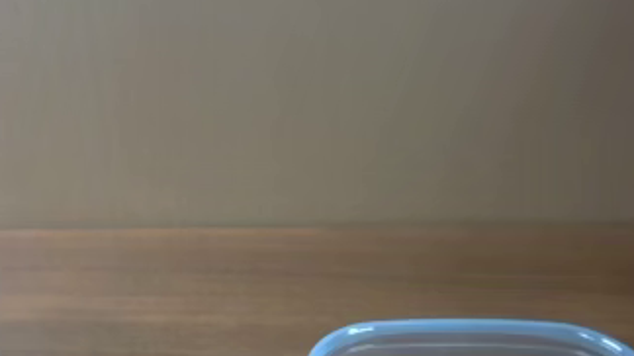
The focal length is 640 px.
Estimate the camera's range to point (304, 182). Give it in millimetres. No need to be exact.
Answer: 620mm.
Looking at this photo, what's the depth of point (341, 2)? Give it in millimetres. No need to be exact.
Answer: 563mm.
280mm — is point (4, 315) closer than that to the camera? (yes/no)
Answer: No.
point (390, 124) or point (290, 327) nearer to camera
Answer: Point (290, 327).
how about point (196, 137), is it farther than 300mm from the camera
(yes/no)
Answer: Yes.
